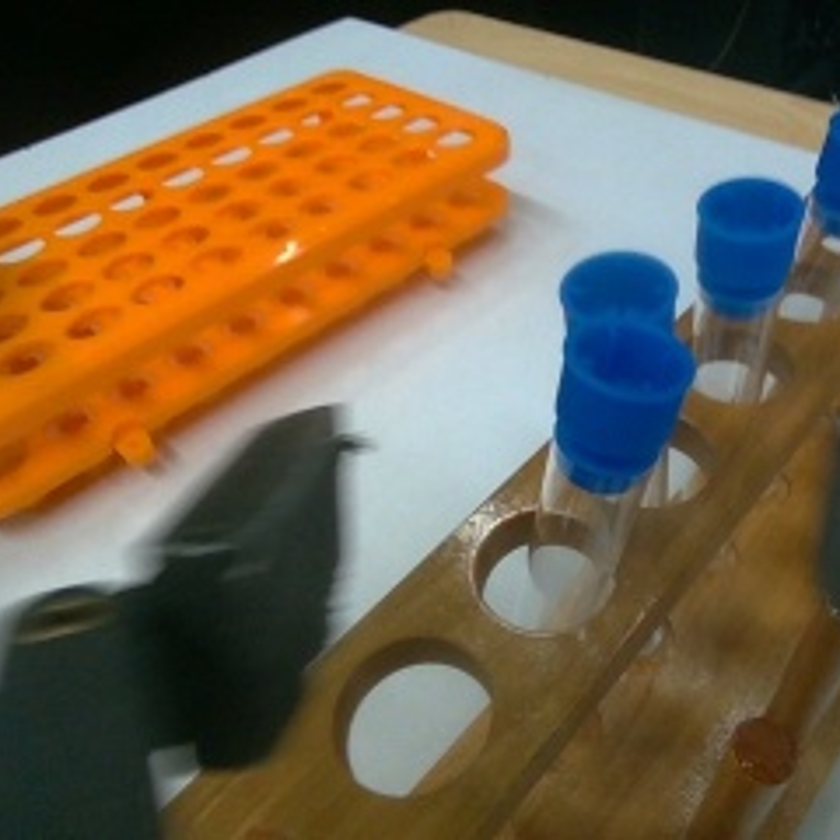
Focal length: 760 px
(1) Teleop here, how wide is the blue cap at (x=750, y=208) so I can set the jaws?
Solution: 1.4 centimetres.
